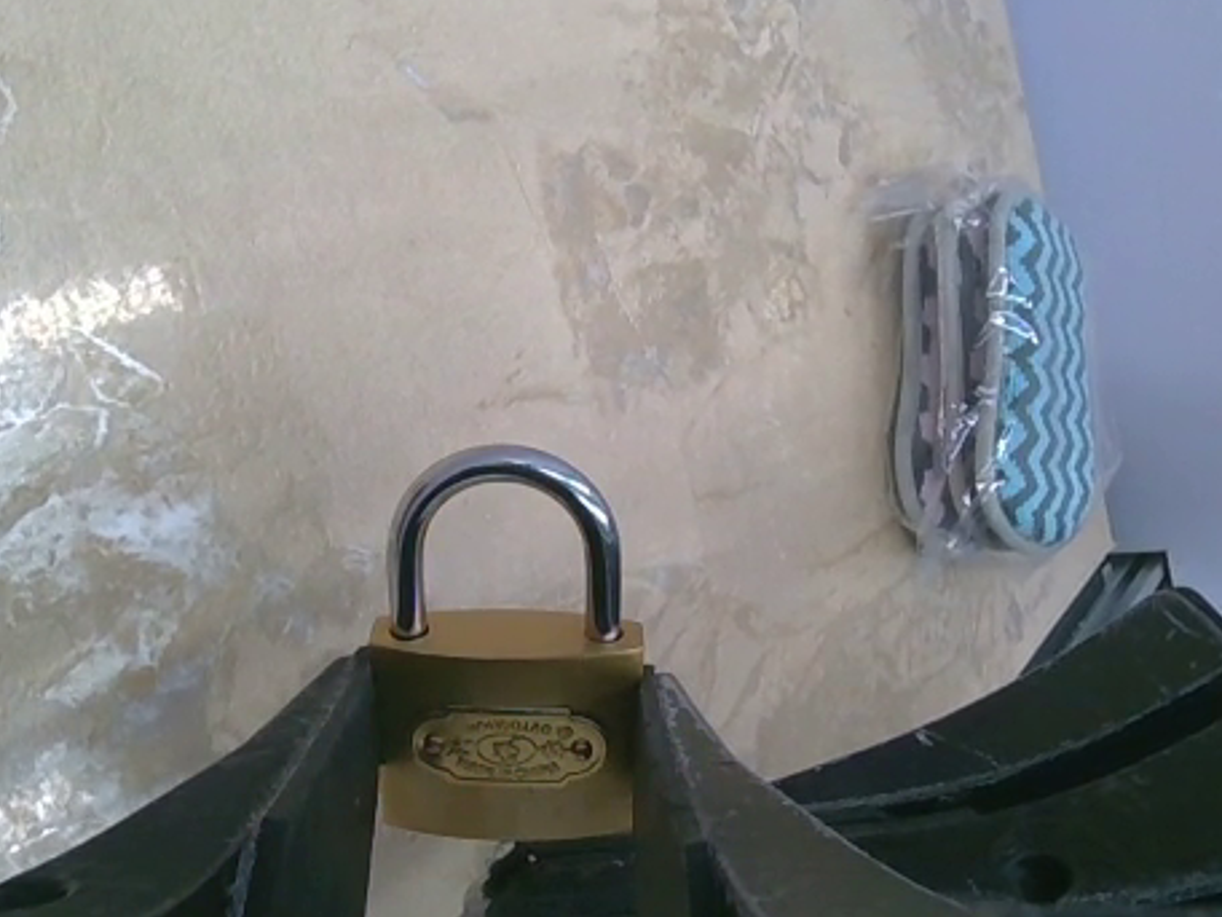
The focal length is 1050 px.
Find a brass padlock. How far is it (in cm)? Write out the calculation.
Position in the image: (502, 703)
Edge pixels: (371, 642), (641, 642)
Span in pixels = 641 - 371 = 270 px
True span ≈ 3.7 cm
Depth = focal length * true span / span in pixels = 1050 * 3.7 / 270 = 14.4 cm
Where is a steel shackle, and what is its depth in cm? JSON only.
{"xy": [502, 462], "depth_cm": 13.5}
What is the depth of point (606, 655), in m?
0.138
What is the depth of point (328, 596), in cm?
25.1
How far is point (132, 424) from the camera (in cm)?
22.0
